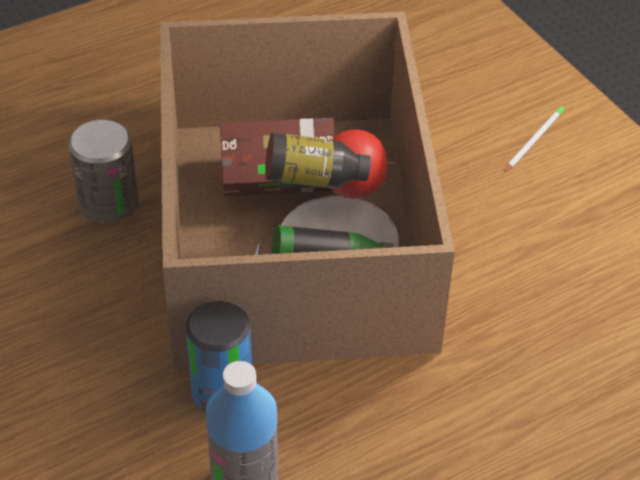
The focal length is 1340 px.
(1) What's the distance to the surface at <601, 463> from the camera position?
Solution: 1.42 metres
(2) Is the bottle at <313, 161> out past 4 metres from the camera?
Solution: no
(3) What's the as-the-crow-flies distance from the can at <104, 171> to the bottle at <313, 161>?
Solution: 0.26 metres
(4) Is the separation between the can at <104, 171> and the camera under 0.63 metres?
Solution: no
(5) does the surface at <207, 190> exceed 4 metres in distance from the camera
Solution: no
